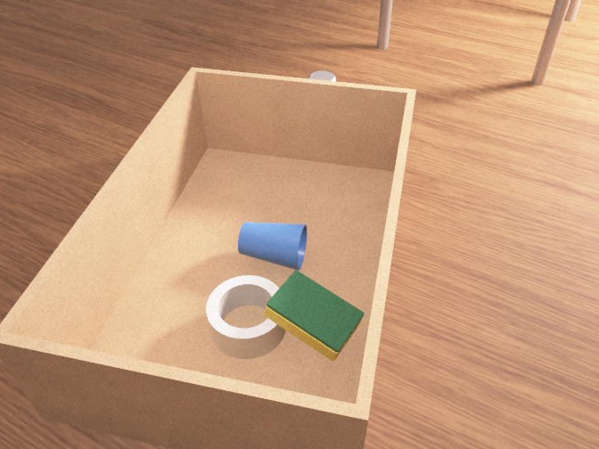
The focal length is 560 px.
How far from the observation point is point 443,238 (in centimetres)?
91.8

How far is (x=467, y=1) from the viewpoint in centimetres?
161.0

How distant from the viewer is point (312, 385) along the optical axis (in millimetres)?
722

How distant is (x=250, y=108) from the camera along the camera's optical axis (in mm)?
1016

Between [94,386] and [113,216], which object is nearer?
[94,386]

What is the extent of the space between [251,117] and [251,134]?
0.040 meters

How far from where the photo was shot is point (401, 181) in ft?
2.490

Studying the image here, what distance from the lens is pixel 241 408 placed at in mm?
552

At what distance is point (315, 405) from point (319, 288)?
0.241 metres

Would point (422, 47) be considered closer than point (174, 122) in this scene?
No

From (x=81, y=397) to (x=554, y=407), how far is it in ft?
1.878

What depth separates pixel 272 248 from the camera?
0.829 metres

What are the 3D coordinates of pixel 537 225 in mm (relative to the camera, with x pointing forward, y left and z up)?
(937, -398, -2)

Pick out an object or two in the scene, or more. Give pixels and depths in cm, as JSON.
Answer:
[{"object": "cup", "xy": [274, 242], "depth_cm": 82.8}, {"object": "sponge", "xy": [314, 314], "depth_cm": 71.8}]

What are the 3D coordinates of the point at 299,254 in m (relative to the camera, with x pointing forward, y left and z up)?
(0.883, -0.001, -0.047)

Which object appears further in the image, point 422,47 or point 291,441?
point 422,47

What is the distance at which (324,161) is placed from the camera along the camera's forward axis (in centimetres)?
106.2

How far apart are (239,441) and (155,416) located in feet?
0.318
